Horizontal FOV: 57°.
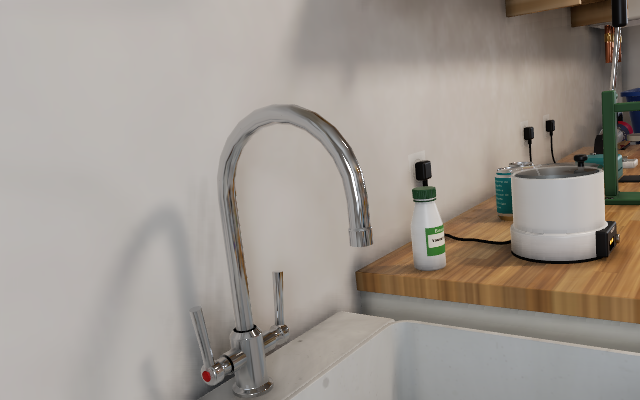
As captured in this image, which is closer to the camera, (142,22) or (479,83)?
(142,22)

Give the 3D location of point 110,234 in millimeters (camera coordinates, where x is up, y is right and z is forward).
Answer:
(-38, -233, 650)

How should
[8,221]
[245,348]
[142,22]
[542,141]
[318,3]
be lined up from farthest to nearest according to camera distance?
[542,141] → [318,3] → [245,348] → [142,22] → [8,221]

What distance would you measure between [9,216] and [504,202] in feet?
3.35

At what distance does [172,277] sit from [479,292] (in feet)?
1.57

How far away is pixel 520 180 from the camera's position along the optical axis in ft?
3.27

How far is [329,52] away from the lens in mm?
985

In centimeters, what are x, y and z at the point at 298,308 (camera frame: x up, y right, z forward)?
(-17.1, -3.4, 92.3)

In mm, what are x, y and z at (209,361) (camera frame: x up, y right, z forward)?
(-191, -131, 692)

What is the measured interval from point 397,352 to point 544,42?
4.878ft

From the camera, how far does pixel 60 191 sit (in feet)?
1.98

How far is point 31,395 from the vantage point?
58.0 cm

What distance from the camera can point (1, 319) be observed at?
1.823 ft

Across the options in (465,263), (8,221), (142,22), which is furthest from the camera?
(465,263)

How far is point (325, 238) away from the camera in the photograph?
3.215ft

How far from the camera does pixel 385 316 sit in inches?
41.17

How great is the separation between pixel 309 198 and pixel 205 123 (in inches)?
9.64

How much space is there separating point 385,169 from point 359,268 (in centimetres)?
20.6

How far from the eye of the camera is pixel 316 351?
2.797ft

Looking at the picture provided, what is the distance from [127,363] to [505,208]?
907mm

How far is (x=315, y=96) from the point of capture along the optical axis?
3.130ft

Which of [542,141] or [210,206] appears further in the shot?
[542,141]

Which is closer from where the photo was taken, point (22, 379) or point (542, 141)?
point (22, 379)
